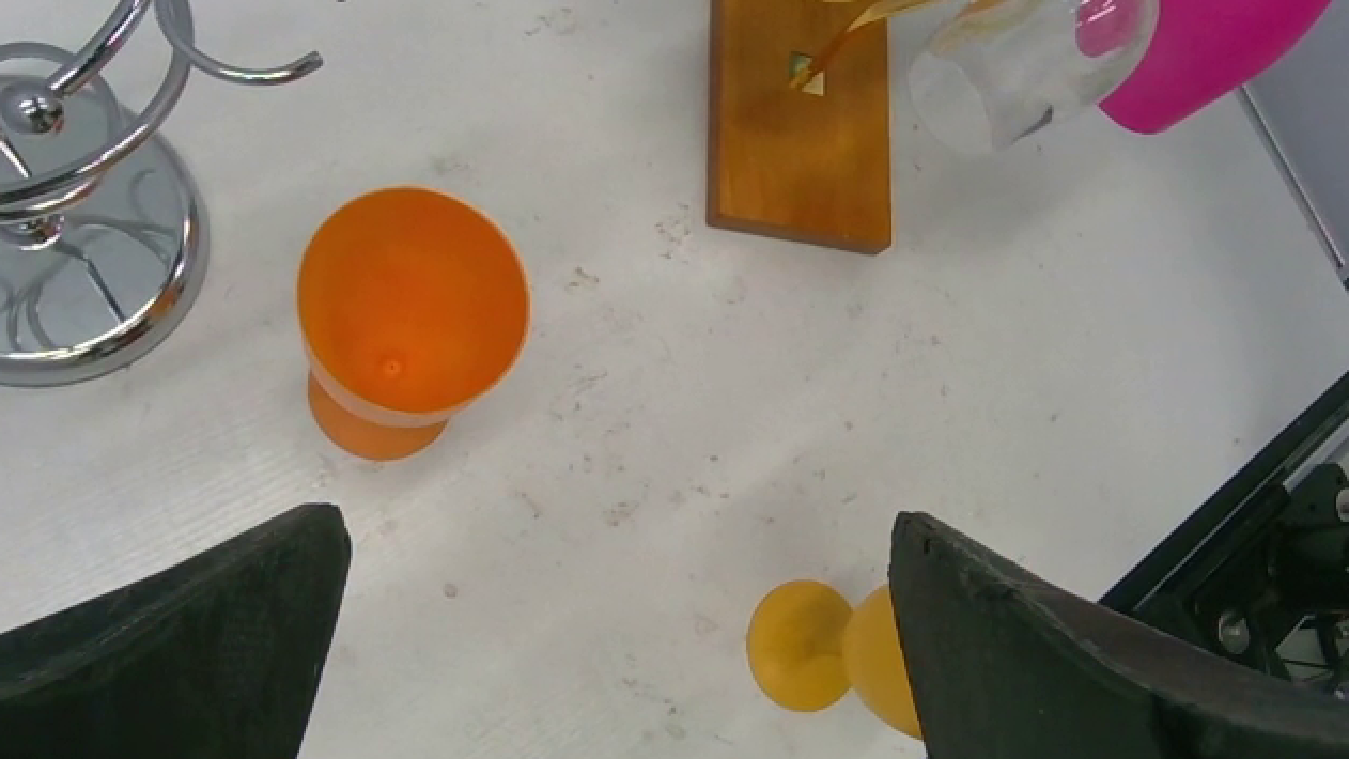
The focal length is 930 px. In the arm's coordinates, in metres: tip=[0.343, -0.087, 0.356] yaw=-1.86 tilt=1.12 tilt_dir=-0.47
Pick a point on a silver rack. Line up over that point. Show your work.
Silver rack: pixel (26, 266)
Where the gripper would land: (405, 583)
Offset right in the picture ≈ -0.180 m
Offset up in the picture ≈ 0.139 m
Picture right, in the arm's axes = (cos(yaw), sin(yaw)) = (cos(-1.86), sin(-1.86)) = (-0.285, -0.958)
Picture up, in the arm's axes = (-sin(yaw), cos(yaw)) = (0.958, -0.285)
Move = offset right · picture right + offset up · picture up = -0.180 · (-0.285, -0.958) + 0.139 · (0.958, -0.285) = (0.184, 0.133) m
Target = tip + move = (0.343, -0.087) + (0.184, 0.133) = (0.527, 0.046) m
Length of the move = √(0.184² + 0.133²) = 0.227 m
Lined up before the move (within 0.02 m)? 0.227 ≥ 0.02, so no
